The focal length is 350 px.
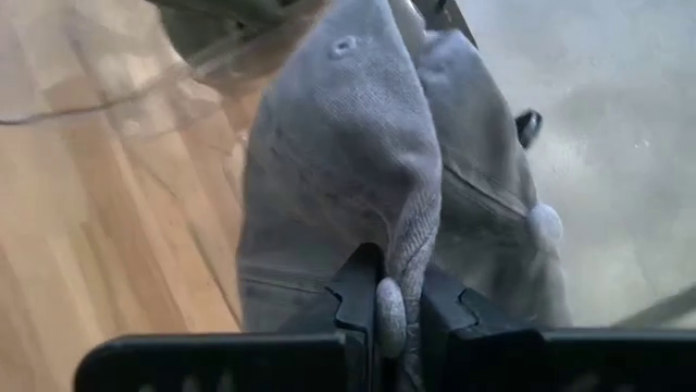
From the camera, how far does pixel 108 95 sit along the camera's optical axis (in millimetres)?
300

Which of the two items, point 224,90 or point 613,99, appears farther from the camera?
point 613,99

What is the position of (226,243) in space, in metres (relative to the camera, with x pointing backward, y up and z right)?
(-0.296, -0.039, -0.106)

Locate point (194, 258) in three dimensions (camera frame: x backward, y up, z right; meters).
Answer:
(-0.295, -0.052, -0.133)

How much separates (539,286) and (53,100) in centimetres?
38.6

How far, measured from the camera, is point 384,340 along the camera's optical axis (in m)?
0.075

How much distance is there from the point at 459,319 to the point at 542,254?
0.278 feet

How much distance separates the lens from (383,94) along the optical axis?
0.098 meters

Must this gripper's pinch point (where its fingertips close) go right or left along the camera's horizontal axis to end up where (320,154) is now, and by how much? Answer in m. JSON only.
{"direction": "left", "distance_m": 0.020}

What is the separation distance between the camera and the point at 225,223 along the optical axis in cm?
29.7

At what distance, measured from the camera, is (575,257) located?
1.167 metres

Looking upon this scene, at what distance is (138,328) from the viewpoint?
0.953 feet

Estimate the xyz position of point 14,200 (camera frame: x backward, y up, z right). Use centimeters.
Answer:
(-29.4, -0.3, -28.5)

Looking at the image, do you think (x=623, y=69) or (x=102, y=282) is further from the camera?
(x=623, y=69)

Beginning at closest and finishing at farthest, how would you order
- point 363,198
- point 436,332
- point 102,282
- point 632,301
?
point 436,332, point 363,198, point 102,282, point 632,301

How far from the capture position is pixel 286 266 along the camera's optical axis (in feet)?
0.432

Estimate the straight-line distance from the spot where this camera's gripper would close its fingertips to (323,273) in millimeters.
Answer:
25

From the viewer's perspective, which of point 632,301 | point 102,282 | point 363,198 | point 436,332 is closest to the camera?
point 436,332

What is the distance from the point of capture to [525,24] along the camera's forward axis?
1.193 metres

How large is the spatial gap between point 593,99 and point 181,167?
1.356 meters

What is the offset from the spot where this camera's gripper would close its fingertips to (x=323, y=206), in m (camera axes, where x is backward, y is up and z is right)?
(-0.006, 0.015, -0.020)

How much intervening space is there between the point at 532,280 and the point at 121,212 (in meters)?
0.311

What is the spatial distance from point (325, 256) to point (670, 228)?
1.530 m

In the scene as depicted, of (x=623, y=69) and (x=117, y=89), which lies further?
(x=623, y=69)

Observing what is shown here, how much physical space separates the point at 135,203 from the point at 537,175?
119.9 cm

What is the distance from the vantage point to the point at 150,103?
0.301 m

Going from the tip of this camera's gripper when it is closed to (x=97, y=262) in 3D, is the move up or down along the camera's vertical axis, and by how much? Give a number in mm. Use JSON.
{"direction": "down", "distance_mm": 37}
